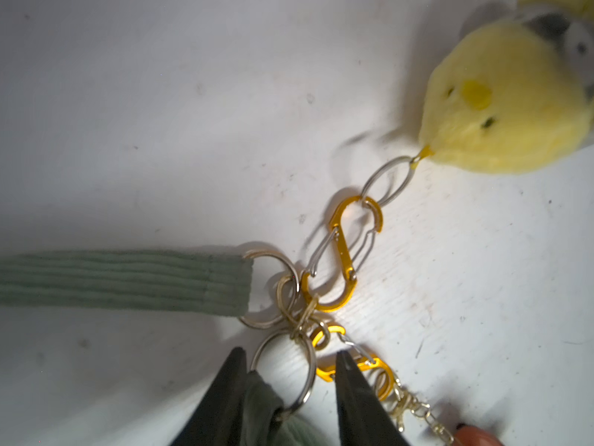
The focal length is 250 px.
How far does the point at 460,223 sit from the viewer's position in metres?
0.140

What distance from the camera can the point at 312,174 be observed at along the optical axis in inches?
4.41

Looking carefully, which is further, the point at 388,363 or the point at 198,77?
the point at 388,363

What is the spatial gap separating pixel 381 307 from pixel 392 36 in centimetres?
12.4

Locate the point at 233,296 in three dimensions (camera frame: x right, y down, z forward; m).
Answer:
(-0.026, 0.028, 0.103)

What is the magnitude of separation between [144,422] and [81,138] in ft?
0.340

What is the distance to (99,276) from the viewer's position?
0.290 ft

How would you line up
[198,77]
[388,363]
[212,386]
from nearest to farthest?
[212,386] → [198,77] → [388,363]

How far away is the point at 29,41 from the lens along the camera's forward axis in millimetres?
80

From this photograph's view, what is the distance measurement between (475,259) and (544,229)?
6.0cm

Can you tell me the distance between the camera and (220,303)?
0.102m

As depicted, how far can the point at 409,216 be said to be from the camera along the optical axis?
129mm

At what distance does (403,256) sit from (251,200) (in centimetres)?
8.2

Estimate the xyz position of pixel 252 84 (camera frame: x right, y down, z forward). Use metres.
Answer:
(-0.018, -0.053, 0.101)

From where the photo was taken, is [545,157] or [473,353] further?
[473,353]

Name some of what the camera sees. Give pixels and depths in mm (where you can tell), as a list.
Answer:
- orange S-clip (342,255): 118 mm
- key ring (313,374)

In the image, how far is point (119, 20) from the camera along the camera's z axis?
0.087 m

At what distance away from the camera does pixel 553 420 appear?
0.177 m
